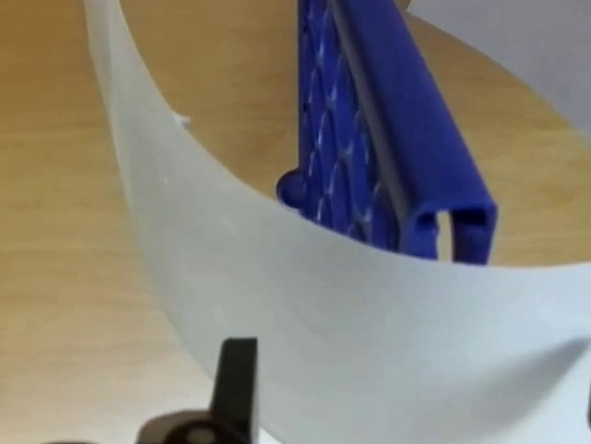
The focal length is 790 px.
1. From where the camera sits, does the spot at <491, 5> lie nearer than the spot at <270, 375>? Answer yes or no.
no
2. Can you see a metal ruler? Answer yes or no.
no
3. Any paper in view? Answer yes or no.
yes
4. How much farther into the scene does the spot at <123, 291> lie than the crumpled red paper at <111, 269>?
I don't see a crumpled red paper.
